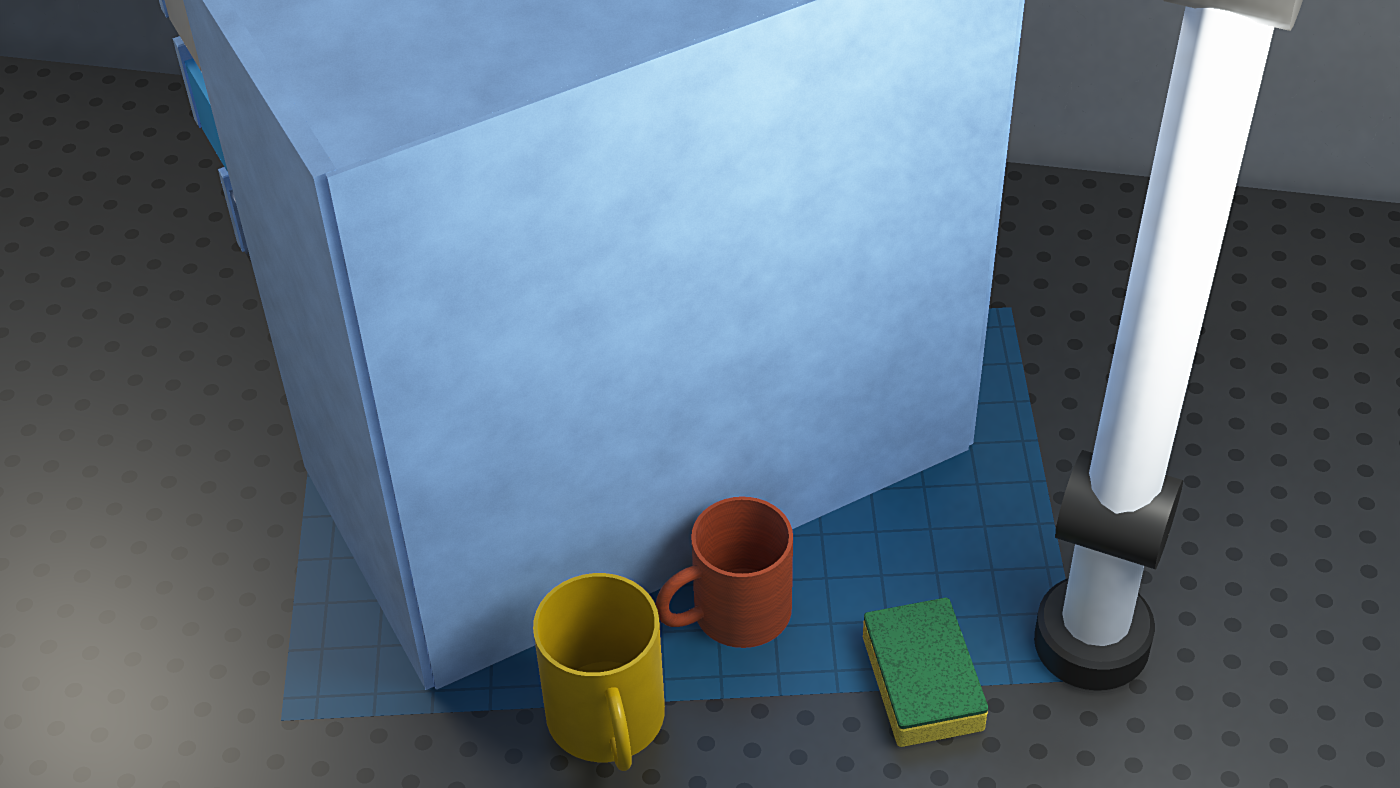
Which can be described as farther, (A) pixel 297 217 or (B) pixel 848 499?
(B) pixel 848 499

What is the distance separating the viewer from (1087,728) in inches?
58.93

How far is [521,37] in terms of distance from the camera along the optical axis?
122.9 cm

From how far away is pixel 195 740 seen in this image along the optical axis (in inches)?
59.36

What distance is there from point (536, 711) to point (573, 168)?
0.463 meters

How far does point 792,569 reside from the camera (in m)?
1.538

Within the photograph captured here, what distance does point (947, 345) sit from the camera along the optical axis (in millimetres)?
1560

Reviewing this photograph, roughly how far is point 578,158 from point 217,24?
233 mm

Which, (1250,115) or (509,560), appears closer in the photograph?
(1250,115)

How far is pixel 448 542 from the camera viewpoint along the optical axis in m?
1.422

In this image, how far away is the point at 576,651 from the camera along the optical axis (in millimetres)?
1520

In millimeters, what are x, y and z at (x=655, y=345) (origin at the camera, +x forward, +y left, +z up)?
(1390, 30, 33)

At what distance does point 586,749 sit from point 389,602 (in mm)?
186

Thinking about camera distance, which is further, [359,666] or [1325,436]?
[1325,436]

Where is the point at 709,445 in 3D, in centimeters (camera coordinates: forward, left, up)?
(149.6, -0.7, -3.7)

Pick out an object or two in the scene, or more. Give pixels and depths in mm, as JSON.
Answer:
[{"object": "mug", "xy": [735, 596], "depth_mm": 1502}]

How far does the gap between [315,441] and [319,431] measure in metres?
0.043

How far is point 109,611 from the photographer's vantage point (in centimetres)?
158.7
